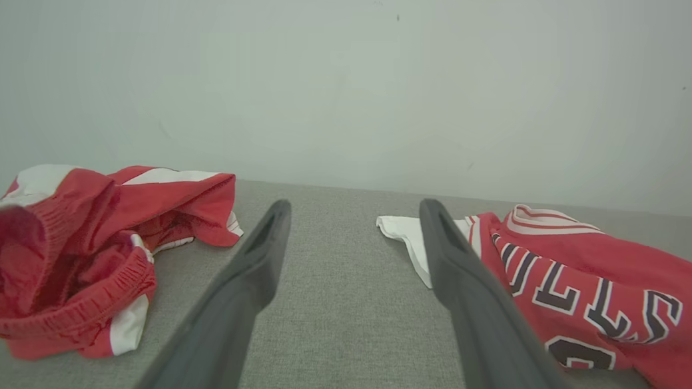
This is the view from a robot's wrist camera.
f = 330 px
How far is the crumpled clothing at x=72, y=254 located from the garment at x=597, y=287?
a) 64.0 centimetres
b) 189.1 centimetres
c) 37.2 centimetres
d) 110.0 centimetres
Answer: c)
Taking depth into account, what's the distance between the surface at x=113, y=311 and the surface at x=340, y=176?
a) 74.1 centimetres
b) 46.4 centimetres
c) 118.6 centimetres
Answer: b)
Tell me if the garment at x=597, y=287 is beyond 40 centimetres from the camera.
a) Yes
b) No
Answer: b)
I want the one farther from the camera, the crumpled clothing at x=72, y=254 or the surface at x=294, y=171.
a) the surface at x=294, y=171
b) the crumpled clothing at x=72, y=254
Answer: a)
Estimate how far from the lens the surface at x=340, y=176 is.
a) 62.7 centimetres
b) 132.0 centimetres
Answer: a)
